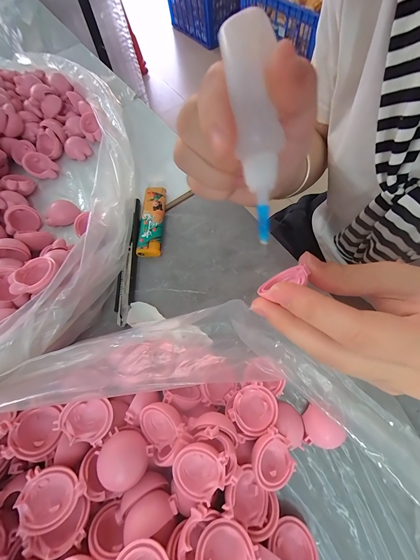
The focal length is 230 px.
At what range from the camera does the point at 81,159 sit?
0.934 ft

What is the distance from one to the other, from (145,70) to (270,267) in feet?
7.729

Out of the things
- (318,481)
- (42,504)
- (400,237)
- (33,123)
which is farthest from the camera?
(33,123)

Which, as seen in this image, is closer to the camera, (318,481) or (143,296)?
(318,481)

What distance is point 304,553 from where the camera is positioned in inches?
5.41

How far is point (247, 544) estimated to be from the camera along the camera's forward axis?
0.397 ft

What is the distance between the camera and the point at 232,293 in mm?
211

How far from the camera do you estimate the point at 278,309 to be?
0.127m

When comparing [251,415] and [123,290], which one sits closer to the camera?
[251,415]

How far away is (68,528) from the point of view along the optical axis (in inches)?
5.25

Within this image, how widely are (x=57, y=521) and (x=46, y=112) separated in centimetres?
40.4

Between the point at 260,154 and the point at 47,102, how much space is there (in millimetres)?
332

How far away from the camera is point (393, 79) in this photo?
0.160m

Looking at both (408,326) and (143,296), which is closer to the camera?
(408,326)

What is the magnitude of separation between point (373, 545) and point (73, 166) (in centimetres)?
42.2

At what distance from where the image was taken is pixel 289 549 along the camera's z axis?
14.2cm

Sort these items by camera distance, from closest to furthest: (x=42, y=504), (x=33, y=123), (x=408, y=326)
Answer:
(x=408, y=326)
(x=42, y=504)
(x=33, y=123)

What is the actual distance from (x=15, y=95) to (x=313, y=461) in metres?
0.506

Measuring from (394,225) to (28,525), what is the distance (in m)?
0.313

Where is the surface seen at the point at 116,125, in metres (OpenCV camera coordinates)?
(-0.111, -0.185, 0.279)

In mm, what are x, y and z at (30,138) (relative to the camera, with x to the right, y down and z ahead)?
(-220, -174, 287)

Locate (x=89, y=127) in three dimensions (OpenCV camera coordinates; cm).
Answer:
(-15.3, -19.3, 29.8)

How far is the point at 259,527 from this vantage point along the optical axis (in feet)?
0.440
